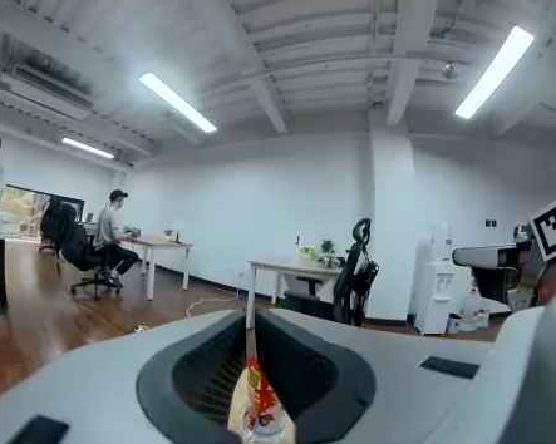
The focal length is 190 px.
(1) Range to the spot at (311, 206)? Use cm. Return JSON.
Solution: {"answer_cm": 272}
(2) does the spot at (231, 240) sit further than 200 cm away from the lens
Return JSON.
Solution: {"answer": true}
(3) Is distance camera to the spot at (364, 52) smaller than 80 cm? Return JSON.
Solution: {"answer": false}
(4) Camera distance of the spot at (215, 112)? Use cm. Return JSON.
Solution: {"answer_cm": 270}
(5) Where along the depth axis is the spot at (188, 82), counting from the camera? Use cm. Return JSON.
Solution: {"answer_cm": 198}
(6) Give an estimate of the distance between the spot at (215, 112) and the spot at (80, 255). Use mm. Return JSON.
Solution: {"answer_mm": 2800}
